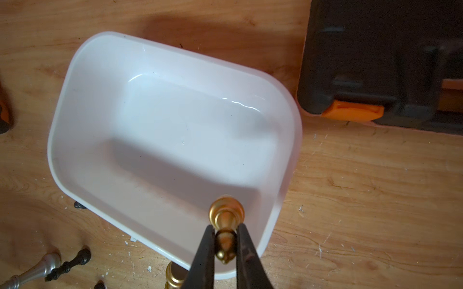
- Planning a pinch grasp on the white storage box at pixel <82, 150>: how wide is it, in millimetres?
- 166mm
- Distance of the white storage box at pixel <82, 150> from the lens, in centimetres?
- 20.5cm
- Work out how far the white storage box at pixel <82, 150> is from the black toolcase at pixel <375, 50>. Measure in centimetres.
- 31.3cm
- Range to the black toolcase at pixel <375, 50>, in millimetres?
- 120mm
